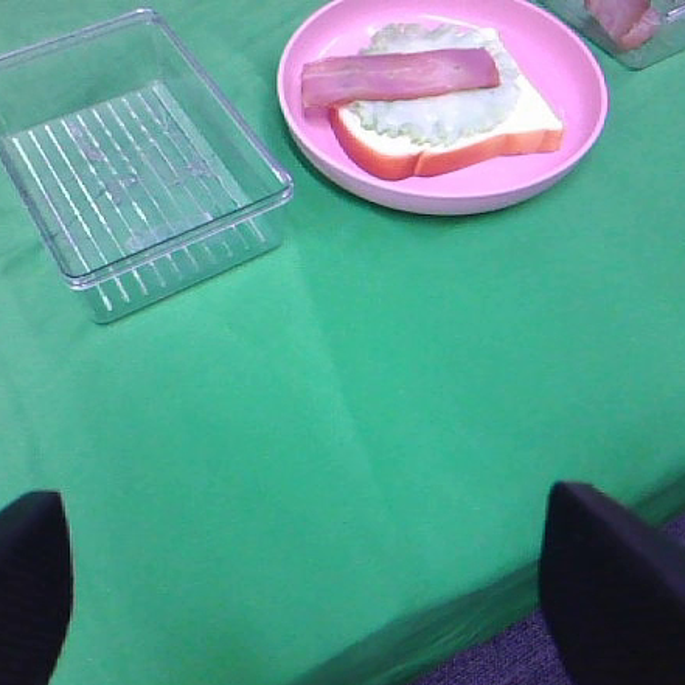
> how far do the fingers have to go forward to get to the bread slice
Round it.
0.40 meters.
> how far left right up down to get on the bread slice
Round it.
0.15 meters to the right / 0.02 meters up.
